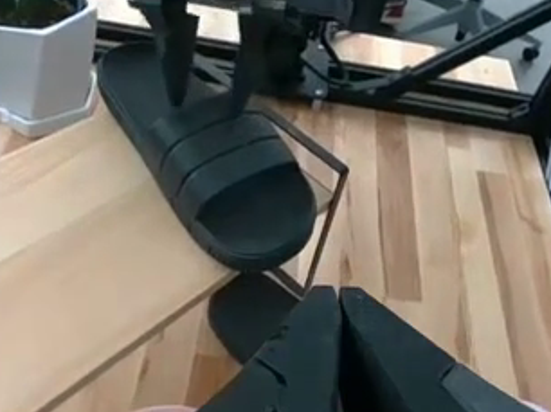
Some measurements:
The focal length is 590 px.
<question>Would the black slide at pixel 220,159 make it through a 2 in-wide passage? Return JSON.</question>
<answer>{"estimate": false}</answer>
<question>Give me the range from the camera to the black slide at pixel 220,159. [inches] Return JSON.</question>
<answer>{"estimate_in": 16.4}</answer>
